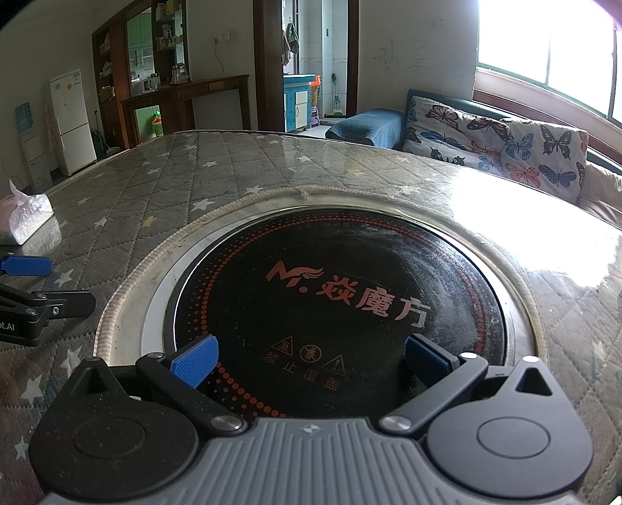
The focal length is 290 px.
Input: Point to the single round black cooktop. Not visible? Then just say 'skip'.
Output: 338,295
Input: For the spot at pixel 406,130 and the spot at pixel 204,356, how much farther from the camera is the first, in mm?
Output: approx. 1369mm
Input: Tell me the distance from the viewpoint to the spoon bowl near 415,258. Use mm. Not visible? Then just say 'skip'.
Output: skip
